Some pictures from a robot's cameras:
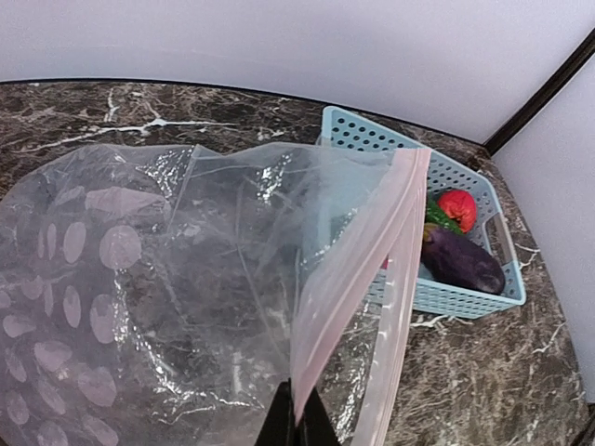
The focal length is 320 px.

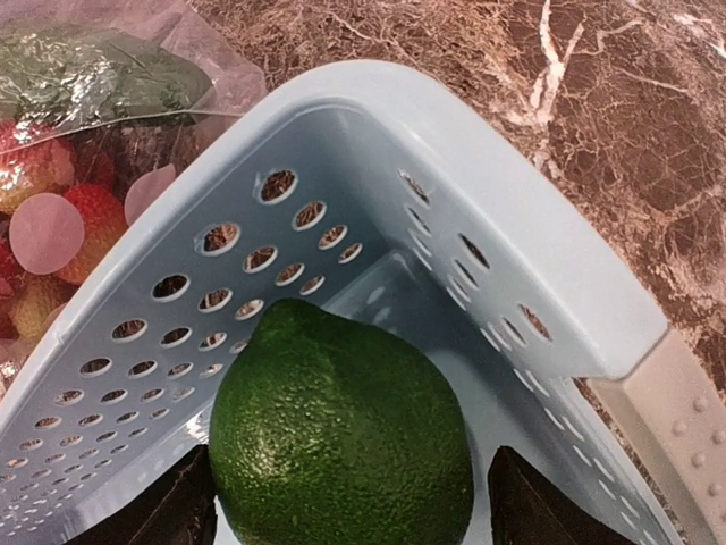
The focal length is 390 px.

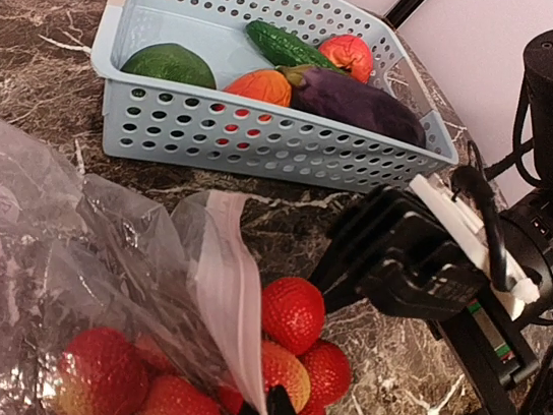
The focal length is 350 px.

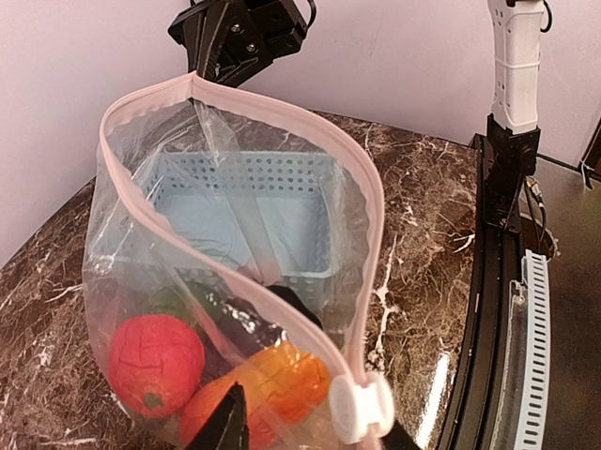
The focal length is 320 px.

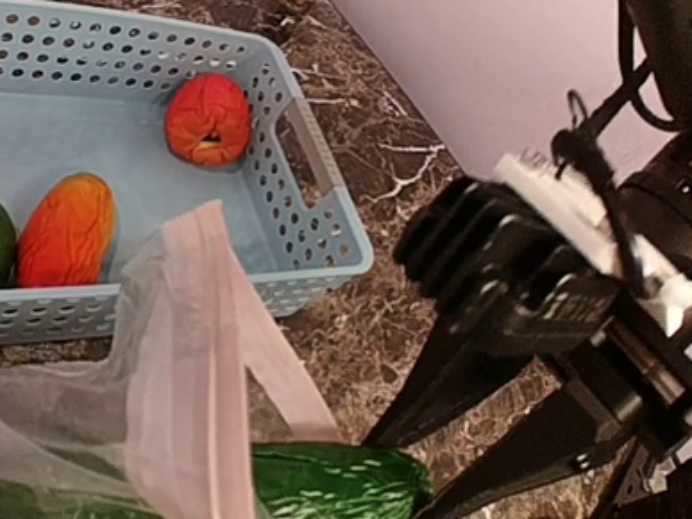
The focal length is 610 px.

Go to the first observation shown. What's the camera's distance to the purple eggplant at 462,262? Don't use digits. Thirteen inches.
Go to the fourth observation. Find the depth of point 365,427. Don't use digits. Three inches.
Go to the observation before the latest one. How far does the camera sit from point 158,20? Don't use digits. Twenty-four inches.
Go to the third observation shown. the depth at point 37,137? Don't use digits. Eight inches.
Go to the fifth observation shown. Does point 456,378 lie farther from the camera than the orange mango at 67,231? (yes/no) No.
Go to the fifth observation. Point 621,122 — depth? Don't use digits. Twenty-five inches.
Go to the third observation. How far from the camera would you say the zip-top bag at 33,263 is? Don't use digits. Six inches.
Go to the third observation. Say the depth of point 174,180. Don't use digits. Nine inches.
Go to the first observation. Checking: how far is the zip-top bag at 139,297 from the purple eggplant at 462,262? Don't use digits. Fourteen inches.
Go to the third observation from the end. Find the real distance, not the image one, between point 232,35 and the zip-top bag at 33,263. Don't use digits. Twelve inches.
